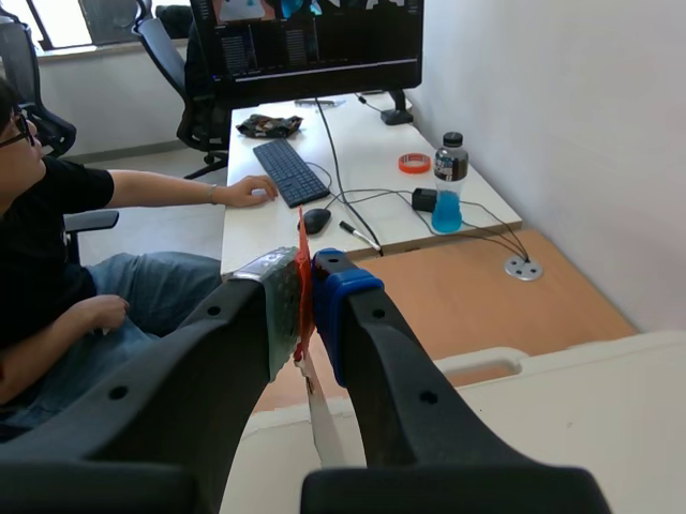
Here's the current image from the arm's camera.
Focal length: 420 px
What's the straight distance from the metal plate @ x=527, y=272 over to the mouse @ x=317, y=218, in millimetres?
480
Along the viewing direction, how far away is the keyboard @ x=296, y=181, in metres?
1.170
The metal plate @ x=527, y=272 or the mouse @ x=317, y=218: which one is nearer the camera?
metal plate
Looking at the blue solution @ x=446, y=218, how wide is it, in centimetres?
5.9
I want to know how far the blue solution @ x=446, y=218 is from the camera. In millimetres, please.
949
